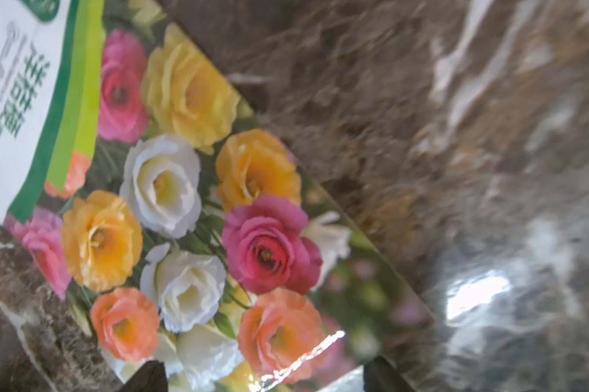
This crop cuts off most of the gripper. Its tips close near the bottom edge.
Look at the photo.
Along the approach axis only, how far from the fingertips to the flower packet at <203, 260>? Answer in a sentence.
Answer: The flower packet at <203, 260> is 0.024 m ahead.
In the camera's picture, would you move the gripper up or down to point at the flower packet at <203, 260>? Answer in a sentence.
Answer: Nudge it up.
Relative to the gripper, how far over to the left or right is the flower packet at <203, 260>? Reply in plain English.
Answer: 0.023 m to the left to line up with the flower packet at <203, 260>.
